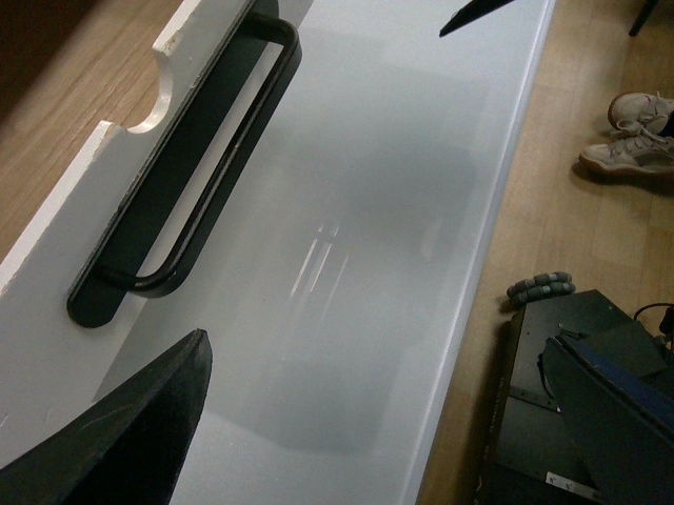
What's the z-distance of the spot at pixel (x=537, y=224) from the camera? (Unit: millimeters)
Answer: Around 1206 millimeters.
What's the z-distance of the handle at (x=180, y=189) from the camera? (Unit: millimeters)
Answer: Around 211 millimeters.
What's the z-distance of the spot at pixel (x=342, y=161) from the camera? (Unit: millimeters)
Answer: Around 401 millimeters.
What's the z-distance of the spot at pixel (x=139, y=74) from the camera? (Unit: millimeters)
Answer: Around 278 millimeters.
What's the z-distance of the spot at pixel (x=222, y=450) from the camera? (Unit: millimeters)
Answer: Around 311 millimeters.
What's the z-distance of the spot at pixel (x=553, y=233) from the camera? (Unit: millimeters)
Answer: Around 1190 millimeters.
